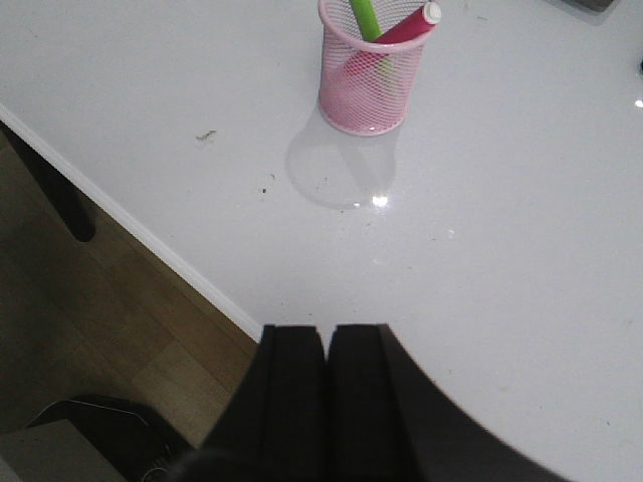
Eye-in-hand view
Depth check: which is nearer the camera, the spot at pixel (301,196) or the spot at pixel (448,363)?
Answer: spot at pixel (448,363)
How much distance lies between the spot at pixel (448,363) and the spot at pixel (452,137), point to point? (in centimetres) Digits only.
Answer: 20.0
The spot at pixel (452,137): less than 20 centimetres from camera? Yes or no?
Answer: No
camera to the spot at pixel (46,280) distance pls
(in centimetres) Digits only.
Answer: 119.1
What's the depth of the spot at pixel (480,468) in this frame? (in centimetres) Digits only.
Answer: 6.8
